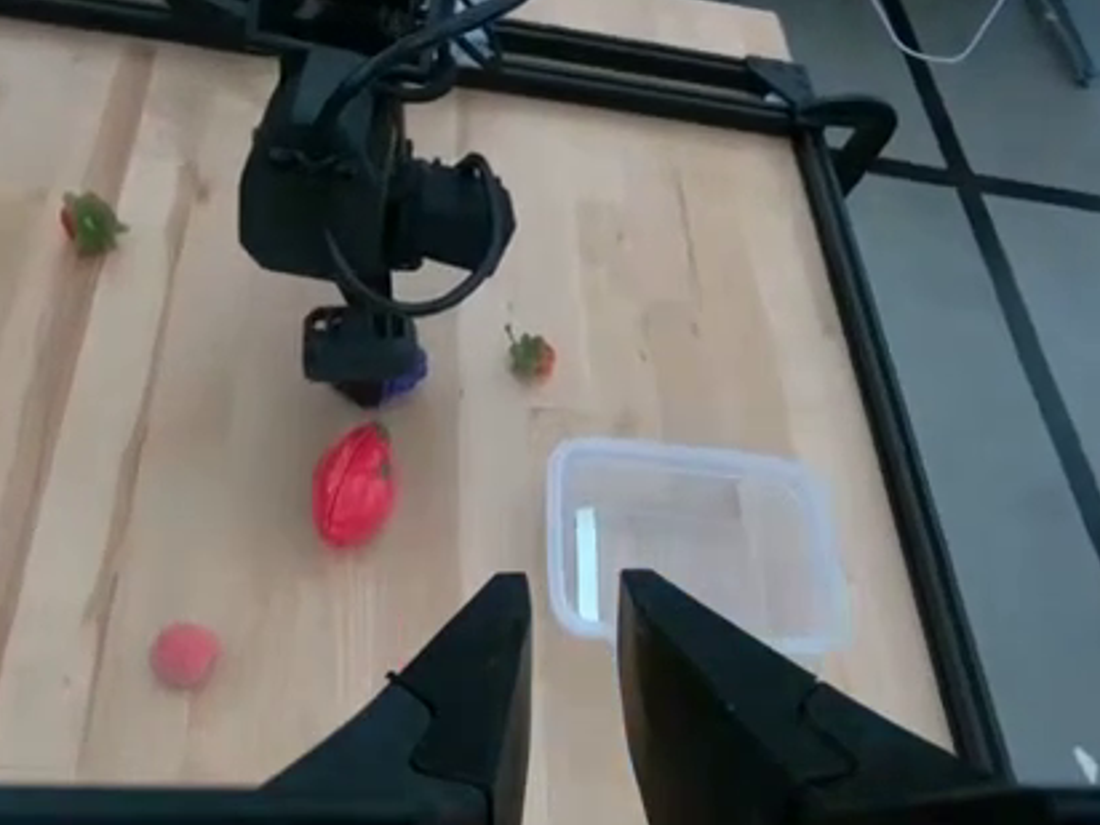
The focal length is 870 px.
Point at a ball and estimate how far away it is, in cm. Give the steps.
Location: (182, 650)
Opposite edges: (167, 685), (197, 625)
Size in pixels = √((197 − 167)² + (685 − 625)²) = 67 px
True size ≈ 3.4 cm
Depth = focal length × true size ÷ size in pixels = 870 × 3.4 ÷ 67 = 44.1 cm
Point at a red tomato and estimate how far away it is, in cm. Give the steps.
Location: (356, 468)
Opposite edges: (353, 431), (353, 543)
Size in pixels = 543 − 431 = 112 px
True size ≈ 6.3 cm
Depth = focal length × true size ÷ size in pixels = 870 × 6.3 ÷ 112 = 48.9 cm
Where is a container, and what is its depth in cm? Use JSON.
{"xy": [706, 516], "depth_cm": 56.1}
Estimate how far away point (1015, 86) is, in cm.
257.7
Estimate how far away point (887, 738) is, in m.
0.06
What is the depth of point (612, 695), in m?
0.49
